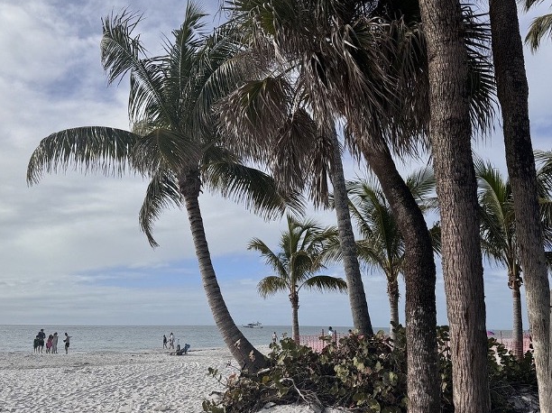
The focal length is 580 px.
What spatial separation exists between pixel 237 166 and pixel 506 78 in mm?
10293

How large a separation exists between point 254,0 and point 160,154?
7.14m

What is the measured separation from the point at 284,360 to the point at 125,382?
6885mm

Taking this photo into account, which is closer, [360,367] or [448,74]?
[448,74]

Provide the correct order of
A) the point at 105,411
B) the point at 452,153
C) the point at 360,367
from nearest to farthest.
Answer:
the point at 452,153
the point at 360,367
the point at 105,411

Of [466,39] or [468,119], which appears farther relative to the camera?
[466,39]

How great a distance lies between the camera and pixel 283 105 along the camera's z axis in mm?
7307

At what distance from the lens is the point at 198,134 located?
13588 mm

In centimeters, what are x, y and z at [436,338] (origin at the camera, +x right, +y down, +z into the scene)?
(164, 135, 597)

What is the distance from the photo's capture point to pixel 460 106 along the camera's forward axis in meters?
5.32

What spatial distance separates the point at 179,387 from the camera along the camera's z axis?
47.7ft

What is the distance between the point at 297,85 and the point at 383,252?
13.8 m

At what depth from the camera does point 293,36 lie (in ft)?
20.6

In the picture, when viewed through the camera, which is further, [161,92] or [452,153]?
[161,92]

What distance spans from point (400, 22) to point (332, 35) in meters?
0.84

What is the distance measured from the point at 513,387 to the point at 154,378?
9.81 metres

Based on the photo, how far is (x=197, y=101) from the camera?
13.5m

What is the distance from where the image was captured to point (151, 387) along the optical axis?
14754 mm

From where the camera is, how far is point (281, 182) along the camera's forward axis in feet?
26.8

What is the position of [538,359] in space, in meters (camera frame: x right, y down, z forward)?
(2.49, 1.45, 5.55)

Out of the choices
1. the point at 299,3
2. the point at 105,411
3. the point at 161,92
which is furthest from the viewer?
the point at 161,92

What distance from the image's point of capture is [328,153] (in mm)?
8521

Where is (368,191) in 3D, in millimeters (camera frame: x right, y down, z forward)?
(3018, -497, 18856)
